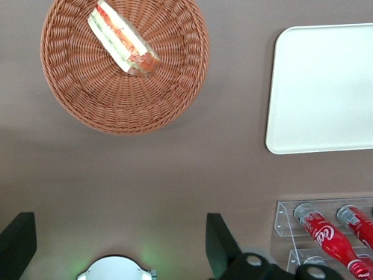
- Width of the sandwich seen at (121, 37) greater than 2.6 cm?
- yes
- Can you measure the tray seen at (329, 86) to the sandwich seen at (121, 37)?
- 44.3 cm
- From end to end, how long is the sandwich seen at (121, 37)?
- 13.9 cm
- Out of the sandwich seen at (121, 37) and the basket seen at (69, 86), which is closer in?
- the sandwich
